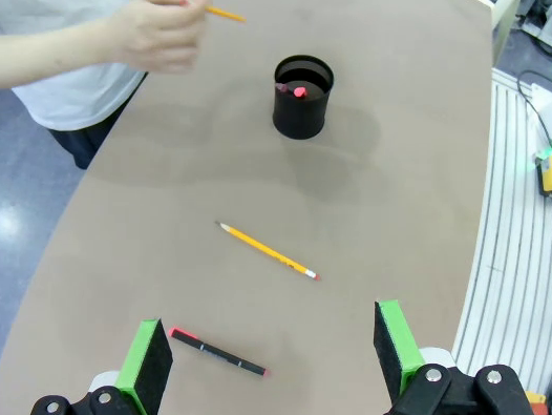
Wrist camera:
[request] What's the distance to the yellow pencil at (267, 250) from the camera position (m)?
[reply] About 0.508 m
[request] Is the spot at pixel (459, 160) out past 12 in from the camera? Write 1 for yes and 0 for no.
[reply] 1
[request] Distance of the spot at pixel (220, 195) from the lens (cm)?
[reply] About 54.1 cm
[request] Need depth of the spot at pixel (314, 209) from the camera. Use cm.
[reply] About 53.7 cm
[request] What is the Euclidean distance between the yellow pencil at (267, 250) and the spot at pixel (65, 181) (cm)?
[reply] About 143.4 cm
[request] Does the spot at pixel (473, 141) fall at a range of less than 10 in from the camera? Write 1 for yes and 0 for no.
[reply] 0
